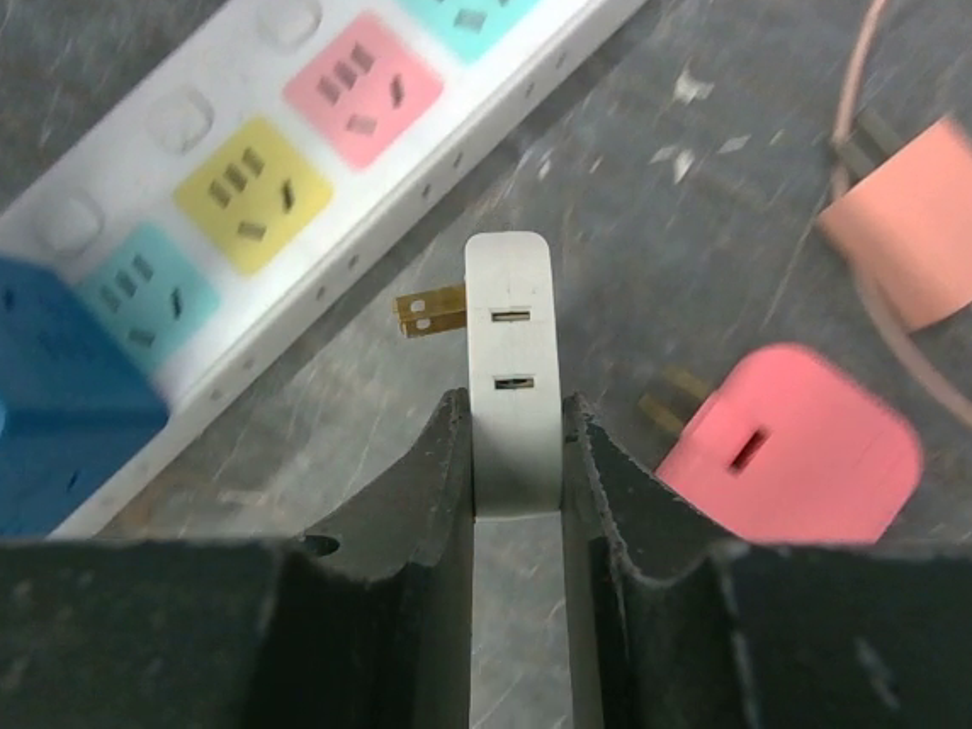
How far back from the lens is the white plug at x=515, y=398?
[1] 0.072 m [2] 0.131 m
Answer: [2]
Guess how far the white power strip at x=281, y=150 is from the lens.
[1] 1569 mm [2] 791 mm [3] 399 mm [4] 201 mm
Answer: [4]
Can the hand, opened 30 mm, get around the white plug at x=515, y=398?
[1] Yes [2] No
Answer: [1]
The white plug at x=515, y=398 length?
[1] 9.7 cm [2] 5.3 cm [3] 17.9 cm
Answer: [2]
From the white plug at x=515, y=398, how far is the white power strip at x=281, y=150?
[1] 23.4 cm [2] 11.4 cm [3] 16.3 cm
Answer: [2]
